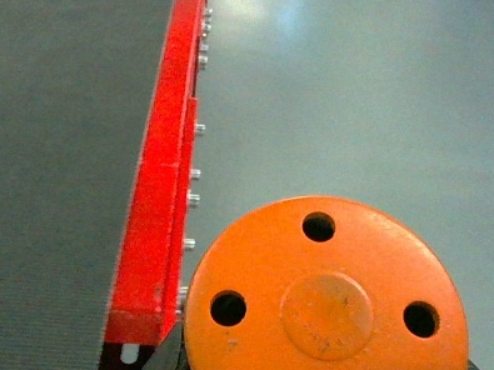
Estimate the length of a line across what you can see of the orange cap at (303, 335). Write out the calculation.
Physical span ≈ 4.1 cm
Edge pixels: (185, 335), (467, 335)
Apparent span = 467 − 185 = 282 px
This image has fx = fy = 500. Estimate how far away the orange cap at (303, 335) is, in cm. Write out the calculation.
Depth = focal length × physical span / apparent span = 500 × 4.1 / 282 = 7.3 cm
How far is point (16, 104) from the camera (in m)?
0.409
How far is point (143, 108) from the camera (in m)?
0.431
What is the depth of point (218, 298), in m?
0.075
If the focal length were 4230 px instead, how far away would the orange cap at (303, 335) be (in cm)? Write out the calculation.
Depth = focal length × physical span / apparent span = 4230 × 4.1 / 282 = 61.5 cm
